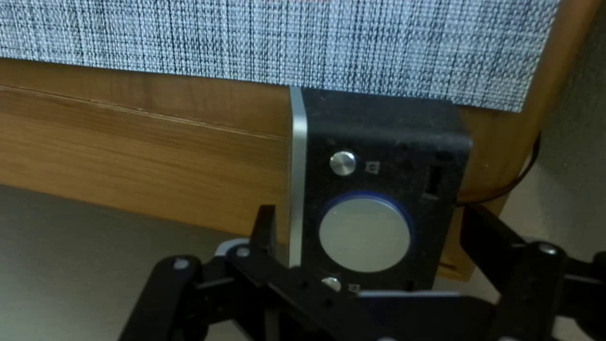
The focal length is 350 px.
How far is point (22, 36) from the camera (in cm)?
20.3
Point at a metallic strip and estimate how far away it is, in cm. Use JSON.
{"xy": [299, 117], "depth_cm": 13.6}
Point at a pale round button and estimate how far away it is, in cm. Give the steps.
Position in the image: (365, 230)
Edge pixels: (319, 234), (410, 234)
Size in the image = 410 - 319 = 91 px
Actual size ≈ 3.7 cm
Distance from the camera = focal length · actual size / size in the image = 350 · 3.7 / 91 = 14.2 cm
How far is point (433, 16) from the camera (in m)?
0.163
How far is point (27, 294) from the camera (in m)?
0.434
